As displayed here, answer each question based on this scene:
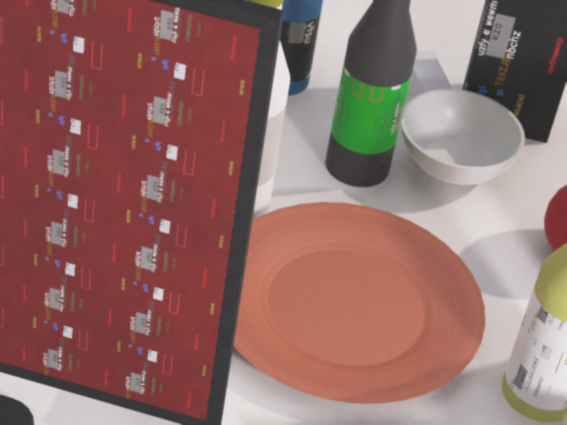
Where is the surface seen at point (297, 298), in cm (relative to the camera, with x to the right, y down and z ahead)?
(1.1, 7.1, 121.0)

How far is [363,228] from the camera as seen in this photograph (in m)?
1.27

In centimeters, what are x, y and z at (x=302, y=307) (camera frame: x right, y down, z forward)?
(1.6, 7.8, 120.3)

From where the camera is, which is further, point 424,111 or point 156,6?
point 424,111

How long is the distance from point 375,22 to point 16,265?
1.547 ft

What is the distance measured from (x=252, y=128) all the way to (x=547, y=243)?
2.005ft

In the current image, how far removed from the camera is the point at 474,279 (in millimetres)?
1237

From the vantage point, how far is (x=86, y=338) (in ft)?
2.92

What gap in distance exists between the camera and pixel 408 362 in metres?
1.17

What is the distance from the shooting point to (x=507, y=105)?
139.1 cm

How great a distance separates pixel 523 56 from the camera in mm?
1351

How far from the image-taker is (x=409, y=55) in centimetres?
124.3

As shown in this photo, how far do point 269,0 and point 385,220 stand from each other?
24.4 cm

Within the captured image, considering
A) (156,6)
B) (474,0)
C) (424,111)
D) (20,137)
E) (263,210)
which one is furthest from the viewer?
(474,0)

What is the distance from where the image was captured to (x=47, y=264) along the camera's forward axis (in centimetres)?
85.6

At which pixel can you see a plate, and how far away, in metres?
(355, 304), 1.214 metres

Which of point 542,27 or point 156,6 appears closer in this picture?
point 156,6

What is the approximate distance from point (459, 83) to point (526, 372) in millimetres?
421
